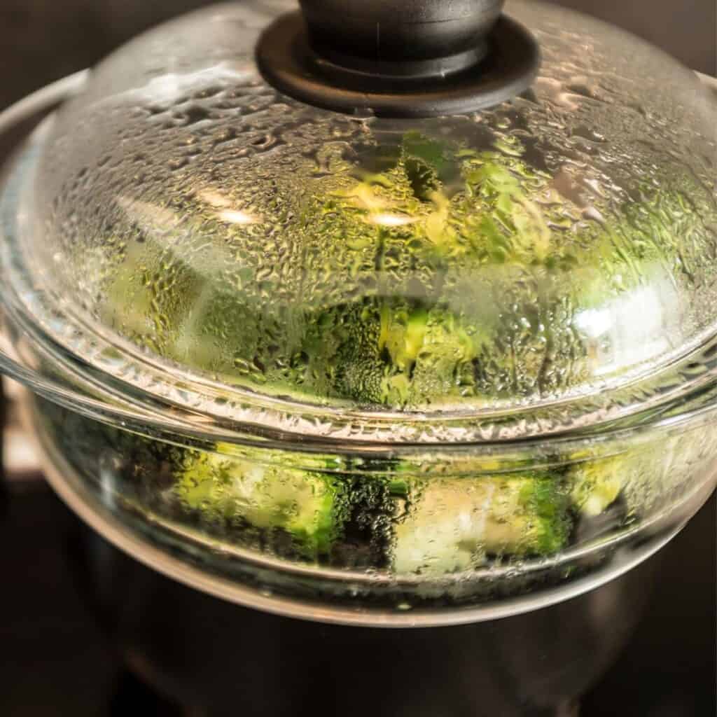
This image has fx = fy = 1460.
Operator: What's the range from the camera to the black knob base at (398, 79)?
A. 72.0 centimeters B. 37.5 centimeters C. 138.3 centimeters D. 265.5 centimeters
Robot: B
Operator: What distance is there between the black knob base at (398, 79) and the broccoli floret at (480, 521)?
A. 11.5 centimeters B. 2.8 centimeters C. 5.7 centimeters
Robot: A
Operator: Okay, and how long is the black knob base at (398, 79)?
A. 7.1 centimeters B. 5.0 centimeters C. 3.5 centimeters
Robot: A
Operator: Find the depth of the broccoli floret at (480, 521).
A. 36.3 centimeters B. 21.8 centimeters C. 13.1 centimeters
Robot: A
